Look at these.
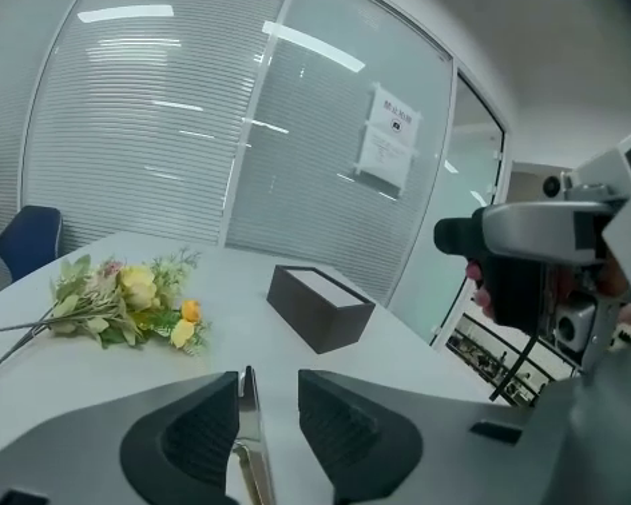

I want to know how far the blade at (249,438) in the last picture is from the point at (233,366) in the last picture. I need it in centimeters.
11.2 centimetres.

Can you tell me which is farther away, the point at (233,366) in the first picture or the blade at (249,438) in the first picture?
The point at (233,366) in the first picture.

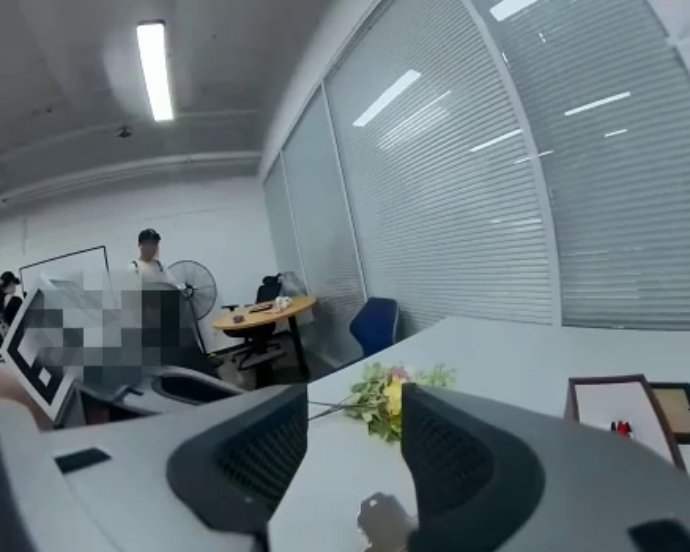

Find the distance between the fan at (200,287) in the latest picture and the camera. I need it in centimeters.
279.4 centimetres.

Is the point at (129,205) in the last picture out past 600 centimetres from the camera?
No.

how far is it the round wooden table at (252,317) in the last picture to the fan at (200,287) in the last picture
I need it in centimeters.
139.0 centimetres.

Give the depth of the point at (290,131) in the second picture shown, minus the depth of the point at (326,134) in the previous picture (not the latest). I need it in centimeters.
117.6 centimetres.

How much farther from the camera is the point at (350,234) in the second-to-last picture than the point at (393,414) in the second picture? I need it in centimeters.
69.0 centimetres.

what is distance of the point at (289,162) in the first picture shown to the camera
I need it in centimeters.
84.8 centimetres.

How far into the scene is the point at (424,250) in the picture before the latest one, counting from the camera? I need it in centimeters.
138.8 centimetres.

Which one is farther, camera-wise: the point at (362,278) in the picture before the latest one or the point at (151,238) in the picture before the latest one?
The point at (362,278) in the picture before the latest one.

